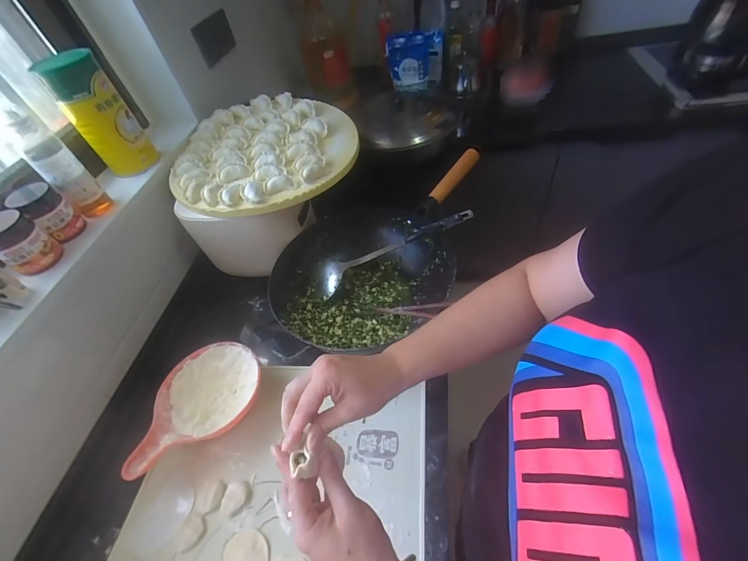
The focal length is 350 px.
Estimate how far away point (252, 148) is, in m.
0.708
